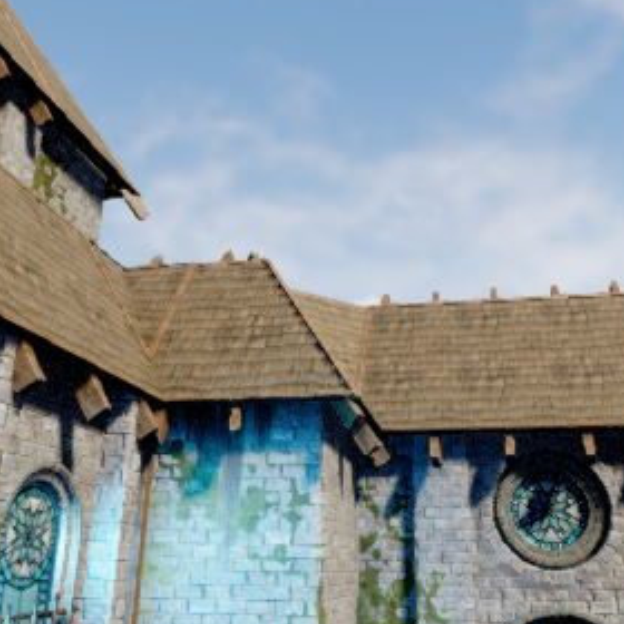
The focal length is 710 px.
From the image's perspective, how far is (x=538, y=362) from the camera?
548 inches

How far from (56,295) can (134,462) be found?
8.73ft

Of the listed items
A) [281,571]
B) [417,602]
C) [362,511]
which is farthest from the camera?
[362,511]

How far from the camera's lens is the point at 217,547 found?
35.3 ft

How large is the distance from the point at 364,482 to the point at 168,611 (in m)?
4.42

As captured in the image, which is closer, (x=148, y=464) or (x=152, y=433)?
(x=152, y=433)

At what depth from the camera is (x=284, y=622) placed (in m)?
10.2

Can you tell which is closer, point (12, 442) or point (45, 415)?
point (12, 442)

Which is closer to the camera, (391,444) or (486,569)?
(486,569)

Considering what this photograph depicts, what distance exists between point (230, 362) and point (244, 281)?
7.55 ft

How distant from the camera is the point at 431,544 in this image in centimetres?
1274

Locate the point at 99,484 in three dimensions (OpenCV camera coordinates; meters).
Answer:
(-2.96, 2.42, 10.20)

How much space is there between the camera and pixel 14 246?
364 inches

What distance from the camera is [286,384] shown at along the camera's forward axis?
1101 cm

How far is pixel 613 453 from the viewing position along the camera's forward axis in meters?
12.6

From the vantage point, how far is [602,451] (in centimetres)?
1269

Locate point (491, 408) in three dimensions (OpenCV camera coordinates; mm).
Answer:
(3370, 1796, 13209)

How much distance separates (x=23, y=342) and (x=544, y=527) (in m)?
9.46

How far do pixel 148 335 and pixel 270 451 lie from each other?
127 inches

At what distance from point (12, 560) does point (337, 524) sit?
506cm

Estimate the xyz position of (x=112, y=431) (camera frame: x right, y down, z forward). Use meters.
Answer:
(-2.84, 1.71, 10.42)

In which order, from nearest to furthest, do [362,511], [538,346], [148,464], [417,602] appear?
[148,464] < [417,602] < [362,511] < [538,346]

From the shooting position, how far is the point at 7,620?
7.84 meters
